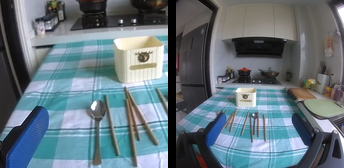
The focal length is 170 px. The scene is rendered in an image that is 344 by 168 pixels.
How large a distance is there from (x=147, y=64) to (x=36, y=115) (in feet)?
1.67

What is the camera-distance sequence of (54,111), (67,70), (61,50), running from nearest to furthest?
(54,111)
(67,70)
(61,50)

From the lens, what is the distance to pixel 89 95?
1.827 ft

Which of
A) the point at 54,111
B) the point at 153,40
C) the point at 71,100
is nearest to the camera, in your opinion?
the point at 54,111

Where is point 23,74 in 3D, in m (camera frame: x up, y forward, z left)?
(0.052, 1.089, 0.400)

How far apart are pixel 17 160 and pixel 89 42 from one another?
36.93 inches

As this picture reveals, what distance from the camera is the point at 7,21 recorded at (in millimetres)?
915

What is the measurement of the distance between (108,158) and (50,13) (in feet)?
3.91

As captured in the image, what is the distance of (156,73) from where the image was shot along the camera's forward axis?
1.856 ft

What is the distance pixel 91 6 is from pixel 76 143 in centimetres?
99.2

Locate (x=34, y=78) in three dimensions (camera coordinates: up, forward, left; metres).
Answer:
(0.018, 0.700, 0.205)

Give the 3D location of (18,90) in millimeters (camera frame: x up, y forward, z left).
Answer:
(-59, 1171, 466)

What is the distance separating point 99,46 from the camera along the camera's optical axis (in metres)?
0.92

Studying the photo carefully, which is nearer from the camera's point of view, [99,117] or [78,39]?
[99,117]

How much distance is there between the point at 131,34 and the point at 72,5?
0.74 metres

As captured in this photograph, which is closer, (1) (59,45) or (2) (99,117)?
(2) (99,117)

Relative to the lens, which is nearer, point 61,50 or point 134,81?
point 134,81

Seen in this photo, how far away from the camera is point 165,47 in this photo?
0.81m

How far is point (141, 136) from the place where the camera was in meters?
0.38

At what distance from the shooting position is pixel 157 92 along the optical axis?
20.10 inches

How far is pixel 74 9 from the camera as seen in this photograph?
145.1cm

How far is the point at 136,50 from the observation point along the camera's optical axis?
1.705 feet

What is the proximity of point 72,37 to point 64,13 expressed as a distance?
21.89 inches
